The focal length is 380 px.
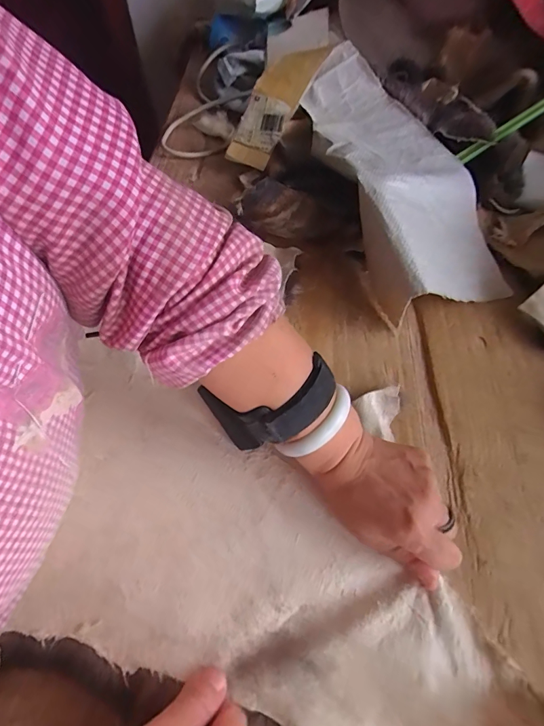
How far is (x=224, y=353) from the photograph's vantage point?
0.718ft

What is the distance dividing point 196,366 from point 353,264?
32.5 cm

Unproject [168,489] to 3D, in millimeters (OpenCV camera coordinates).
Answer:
(-85, 104, 318)

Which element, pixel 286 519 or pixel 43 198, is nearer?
pixel 43 198

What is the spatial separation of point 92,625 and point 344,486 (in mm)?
199

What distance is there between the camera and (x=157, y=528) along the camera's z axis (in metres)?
0.300

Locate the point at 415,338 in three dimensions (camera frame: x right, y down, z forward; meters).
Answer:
(0.160, -0.027, 0.428)

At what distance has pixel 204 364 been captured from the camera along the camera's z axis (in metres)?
0.217

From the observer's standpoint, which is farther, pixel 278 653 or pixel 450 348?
pixel 450 348

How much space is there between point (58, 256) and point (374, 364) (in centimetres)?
31.0

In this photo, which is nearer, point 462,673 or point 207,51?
point 462,673

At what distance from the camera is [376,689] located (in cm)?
24.8

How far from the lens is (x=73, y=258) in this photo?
0.626ft

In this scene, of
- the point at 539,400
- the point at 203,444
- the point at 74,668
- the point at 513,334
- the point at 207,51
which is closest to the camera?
the point at 74,668

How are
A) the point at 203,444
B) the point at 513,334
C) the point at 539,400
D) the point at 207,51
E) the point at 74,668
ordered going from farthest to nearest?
1. the point at 207,51
2. the point at 513,334
3. the point at 539,400
4. the point at 203,444
5. the point at 74,668

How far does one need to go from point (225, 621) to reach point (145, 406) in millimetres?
187

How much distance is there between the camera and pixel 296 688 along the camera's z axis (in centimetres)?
24.2

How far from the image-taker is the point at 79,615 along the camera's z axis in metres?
0.266

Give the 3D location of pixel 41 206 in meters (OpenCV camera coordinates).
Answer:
(-0.098, -0.066, 0.163)

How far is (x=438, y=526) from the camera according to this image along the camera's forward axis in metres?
0.281

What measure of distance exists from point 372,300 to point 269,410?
24.0cm

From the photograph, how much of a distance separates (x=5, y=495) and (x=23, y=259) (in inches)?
4.55

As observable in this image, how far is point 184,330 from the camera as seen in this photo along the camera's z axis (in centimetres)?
21.3
